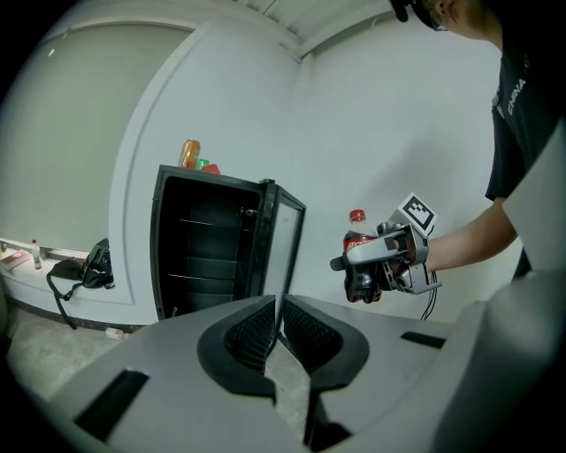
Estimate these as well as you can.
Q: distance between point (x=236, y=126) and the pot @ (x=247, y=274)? I don't see any pot in this image.
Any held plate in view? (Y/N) N
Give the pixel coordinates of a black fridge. (x=208, y=249)
